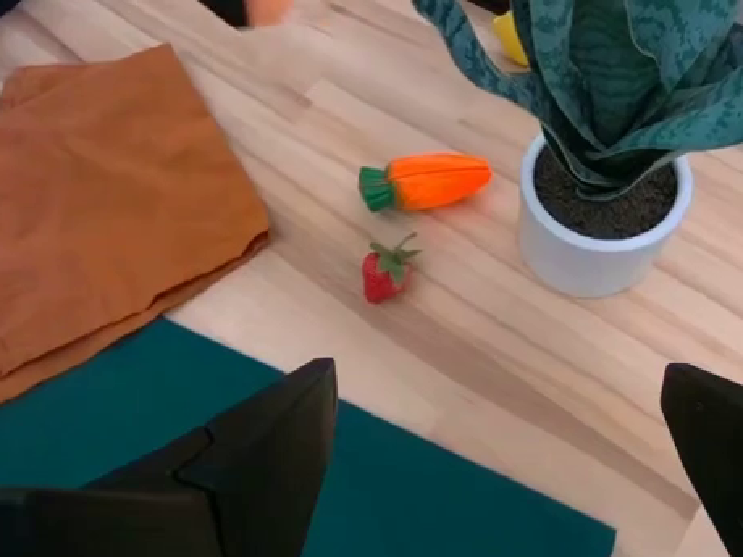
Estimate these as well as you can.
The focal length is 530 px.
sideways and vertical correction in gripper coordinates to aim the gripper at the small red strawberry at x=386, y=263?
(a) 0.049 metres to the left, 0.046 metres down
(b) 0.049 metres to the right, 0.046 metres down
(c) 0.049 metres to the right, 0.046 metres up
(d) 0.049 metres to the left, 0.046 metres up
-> (a) 0.049 metres to the left, 0.046 metres down
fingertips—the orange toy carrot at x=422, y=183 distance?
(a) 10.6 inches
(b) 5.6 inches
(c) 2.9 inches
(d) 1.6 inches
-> (a) 10.6 inches
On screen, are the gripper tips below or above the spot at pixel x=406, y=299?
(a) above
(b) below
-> (b) below
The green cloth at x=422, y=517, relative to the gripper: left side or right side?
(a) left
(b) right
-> (a) left
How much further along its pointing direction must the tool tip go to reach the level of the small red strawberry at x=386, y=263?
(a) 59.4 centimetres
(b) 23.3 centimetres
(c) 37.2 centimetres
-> (b) 23.3 centimetres
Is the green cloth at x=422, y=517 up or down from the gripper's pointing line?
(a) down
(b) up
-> (a) down
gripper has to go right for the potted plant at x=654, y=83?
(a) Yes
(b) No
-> (a) Yes
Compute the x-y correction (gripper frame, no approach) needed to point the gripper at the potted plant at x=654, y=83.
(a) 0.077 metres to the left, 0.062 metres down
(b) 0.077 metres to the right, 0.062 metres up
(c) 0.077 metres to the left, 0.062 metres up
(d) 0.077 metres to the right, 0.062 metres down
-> (b) 0.077 metres to the right, 0.062 metres up
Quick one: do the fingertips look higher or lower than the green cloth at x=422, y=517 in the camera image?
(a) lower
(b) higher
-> (b) higher
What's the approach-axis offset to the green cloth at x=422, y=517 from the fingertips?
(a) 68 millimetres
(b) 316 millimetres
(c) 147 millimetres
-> (c) 147 millimetres
